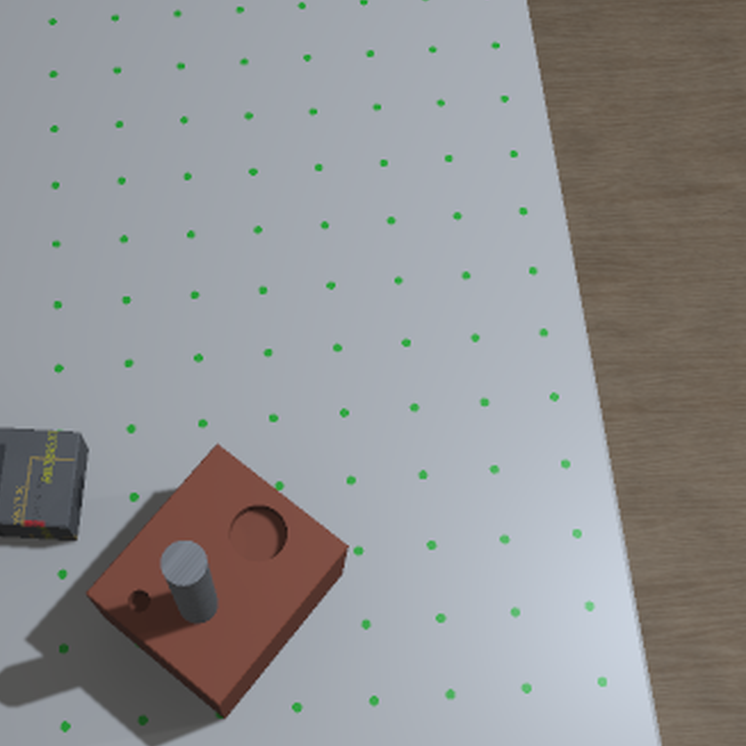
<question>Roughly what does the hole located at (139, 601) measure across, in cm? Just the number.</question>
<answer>0.7</answer>
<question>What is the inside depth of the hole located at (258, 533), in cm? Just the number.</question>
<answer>0.6</answer>
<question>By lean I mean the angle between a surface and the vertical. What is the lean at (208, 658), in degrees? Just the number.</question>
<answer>90</answer>
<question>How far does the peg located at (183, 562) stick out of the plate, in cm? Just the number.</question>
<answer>5.9</answer>
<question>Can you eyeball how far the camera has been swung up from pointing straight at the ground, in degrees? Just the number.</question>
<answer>23</answer>
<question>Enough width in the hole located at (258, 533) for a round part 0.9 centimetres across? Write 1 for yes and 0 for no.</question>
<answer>1</answer>
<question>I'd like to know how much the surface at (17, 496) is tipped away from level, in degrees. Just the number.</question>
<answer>0</answer>
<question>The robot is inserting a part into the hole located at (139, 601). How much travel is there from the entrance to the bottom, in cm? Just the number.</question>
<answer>0.9</answer>
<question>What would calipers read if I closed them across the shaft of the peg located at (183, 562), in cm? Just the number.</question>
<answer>1.3</answer>
